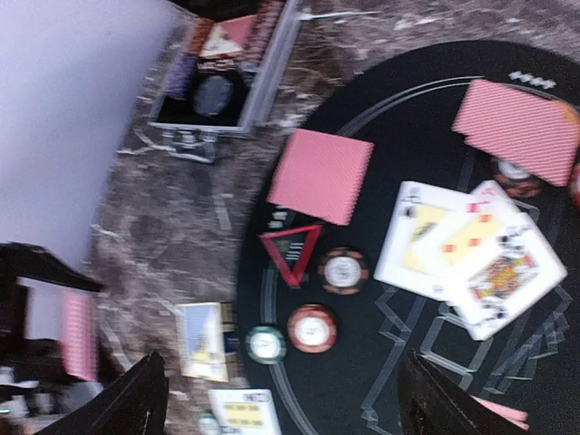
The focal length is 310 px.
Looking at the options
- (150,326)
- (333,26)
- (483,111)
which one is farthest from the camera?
(150,326)

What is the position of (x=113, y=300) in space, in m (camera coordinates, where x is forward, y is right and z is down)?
(0.478, -0.294, 0.144)

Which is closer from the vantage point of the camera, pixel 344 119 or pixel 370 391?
pixel 370 391

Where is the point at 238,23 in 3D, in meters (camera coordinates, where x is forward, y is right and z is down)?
(0.381, -0.061, -0.278)

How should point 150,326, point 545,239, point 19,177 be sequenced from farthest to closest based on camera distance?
point 19,177 > point 150,326 > point 545,239

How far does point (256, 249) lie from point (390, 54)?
251mm

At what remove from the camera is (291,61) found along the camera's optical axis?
0.348 m

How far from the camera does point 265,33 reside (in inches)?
13.03

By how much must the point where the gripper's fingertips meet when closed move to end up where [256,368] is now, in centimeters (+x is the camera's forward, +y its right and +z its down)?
(20.8, -2.7, 10.7)

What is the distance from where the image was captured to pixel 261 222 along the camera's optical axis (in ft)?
1.077

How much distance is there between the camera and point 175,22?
1.951ft

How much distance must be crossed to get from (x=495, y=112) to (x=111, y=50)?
2.173 ft

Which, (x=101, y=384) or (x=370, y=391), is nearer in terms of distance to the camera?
(x=370, y=391)

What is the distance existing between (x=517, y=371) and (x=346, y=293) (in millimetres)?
164

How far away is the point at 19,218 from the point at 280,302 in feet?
1.809

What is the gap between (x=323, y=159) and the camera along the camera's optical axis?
0.300m

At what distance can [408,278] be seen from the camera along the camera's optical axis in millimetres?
238

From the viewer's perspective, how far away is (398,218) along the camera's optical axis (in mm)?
251

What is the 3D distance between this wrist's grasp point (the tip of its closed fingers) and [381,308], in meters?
0.175

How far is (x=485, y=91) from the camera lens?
0.219 meters

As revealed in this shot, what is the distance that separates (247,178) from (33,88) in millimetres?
471

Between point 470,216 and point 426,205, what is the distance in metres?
0.039

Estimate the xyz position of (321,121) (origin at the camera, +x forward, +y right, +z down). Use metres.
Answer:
(0.309, 0.041, -0.099)

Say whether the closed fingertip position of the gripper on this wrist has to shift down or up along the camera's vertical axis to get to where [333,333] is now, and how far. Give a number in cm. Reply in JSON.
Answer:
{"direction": "down", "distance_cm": 4.9}

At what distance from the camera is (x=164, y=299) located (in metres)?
0.400

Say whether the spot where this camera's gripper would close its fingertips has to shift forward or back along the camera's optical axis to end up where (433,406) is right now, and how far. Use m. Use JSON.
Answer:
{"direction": "back", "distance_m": 0.025}

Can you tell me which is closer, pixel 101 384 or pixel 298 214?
pixel 298 214
